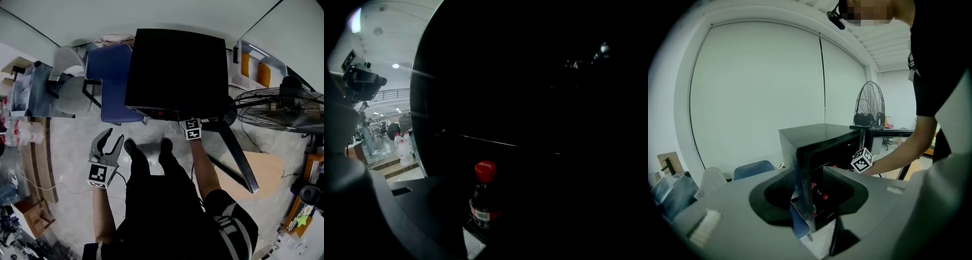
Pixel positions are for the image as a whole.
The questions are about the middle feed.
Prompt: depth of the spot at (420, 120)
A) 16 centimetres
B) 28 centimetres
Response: A) 16 centimetres

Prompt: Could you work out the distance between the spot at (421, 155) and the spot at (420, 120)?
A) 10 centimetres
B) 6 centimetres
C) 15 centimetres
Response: A) 10 centimetres

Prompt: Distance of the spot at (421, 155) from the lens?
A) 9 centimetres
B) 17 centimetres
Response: B) 17 centimetres

